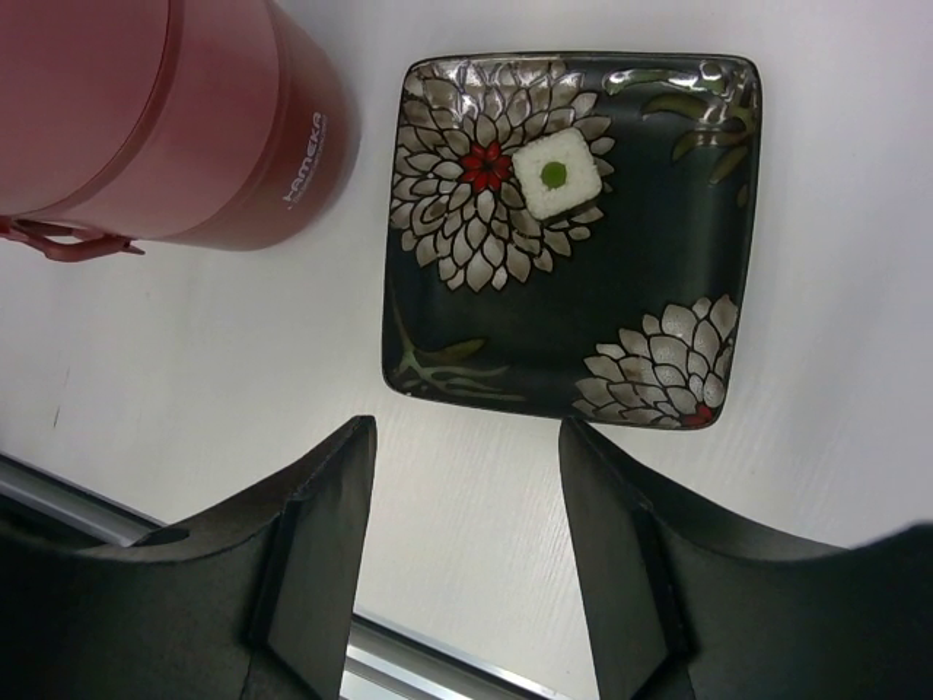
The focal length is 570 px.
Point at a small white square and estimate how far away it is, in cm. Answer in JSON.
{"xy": [559, 159], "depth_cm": 29.8}
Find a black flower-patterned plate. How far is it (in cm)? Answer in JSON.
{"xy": [598, 312], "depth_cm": 32.1}
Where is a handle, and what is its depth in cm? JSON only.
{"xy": [95, 244], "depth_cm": 26.9}
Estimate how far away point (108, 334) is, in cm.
40.3
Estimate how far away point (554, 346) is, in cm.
32.6
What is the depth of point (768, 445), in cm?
31.5
